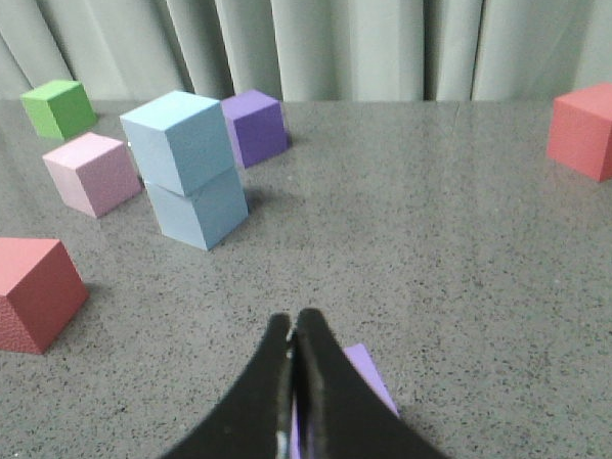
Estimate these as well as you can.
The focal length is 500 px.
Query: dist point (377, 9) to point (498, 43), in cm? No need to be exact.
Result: 14
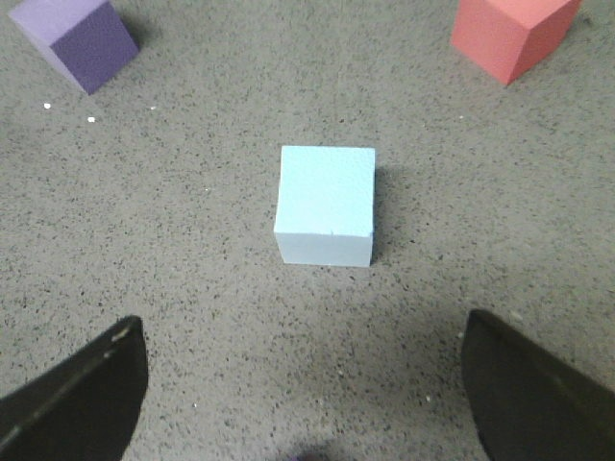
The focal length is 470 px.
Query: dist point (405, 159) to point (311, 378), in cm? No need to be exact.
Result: 17
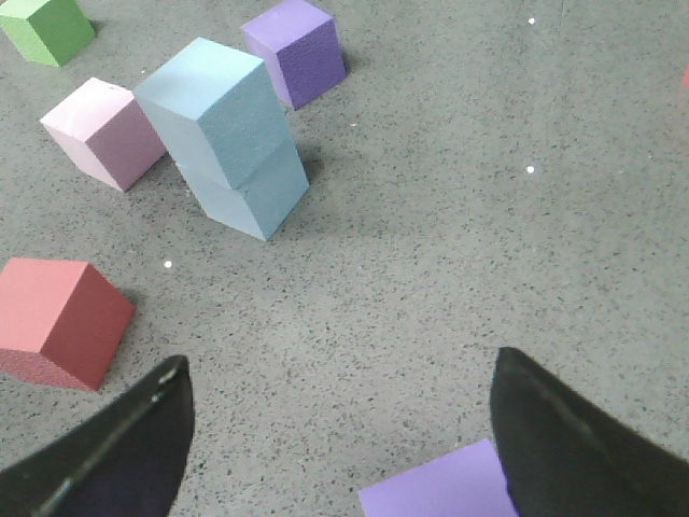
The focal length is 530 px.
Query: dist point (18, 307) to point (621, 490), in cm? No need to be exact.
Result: 34
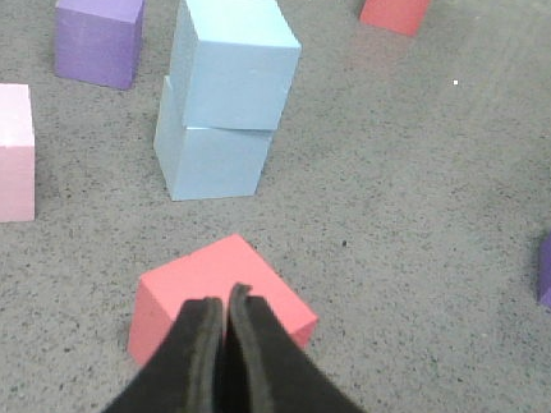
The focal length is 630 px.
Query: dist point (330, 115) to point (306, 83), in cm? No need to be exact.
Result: 5
